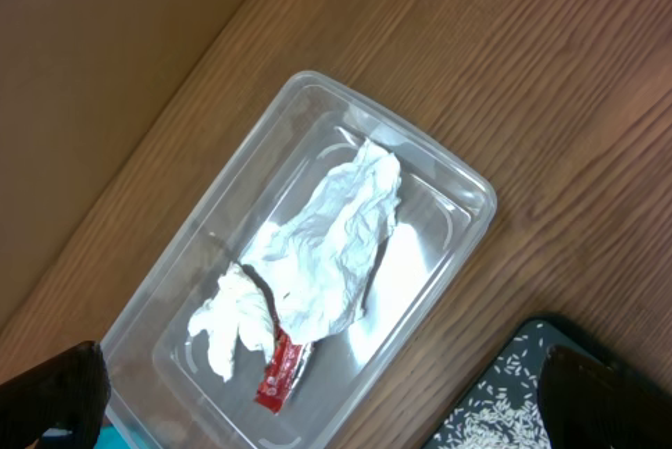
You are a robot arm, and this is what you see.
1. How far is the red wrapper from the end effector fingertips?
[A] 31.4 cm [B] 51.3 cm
[A] 31.4 cm
